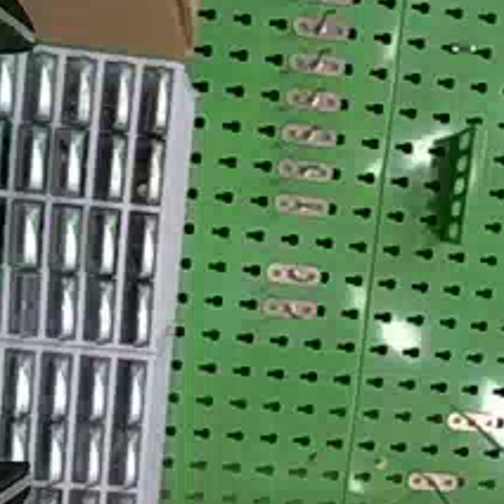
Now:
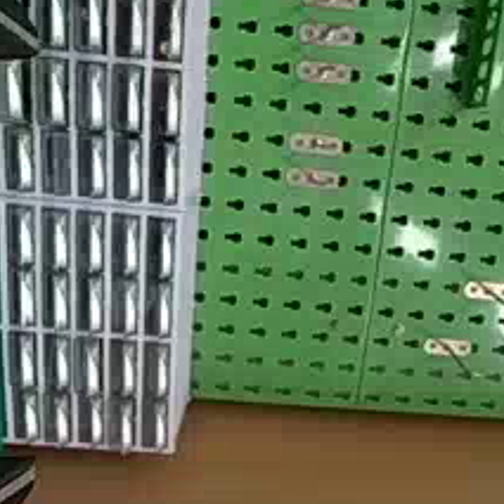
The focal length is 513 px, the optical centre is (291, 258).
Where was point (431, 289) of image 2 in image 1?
[413, 421]
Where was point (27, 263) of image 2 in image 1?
out of view
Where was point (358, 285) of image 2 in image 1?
[337, 417]
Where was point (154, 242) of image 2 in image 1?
[124, 385]
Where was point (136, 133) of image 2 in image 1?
[109, 275]
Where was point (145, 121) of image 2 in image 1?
[120, 263]
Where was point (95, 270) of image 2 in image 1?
[59, 417]
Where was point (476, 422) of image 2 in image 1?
out of view
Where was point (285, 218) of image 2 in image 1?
[261, 349]
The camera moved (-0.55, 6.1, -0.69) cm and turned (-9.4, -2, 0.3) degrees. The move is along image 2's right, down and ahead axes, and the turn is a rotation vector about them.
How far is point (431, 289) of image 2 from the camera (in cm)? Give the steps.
Match in image 1: (413, 421)
Lens distortion: small
Without the rotation = (413, 421) rotated by (9.4, 2, -0.3) degrees = (428, 333)
Shift in y = 333 - 289 = 44 px
Pixels from centre = 333 - 258 = 75 px
Depth = (focal length * move down - pixels from centre * move ahead) / shift = (513 * 6.1 - 75 * (-0.69)) / 44 = (3129.3 - (-51.75)) / 44 = 3181.05 / 44 = 72.3 cm
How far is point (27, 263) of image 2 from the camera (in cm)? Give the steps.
Match in image 1: out of view, so can't triangulate
Depth by eye ~ 55.1 cm
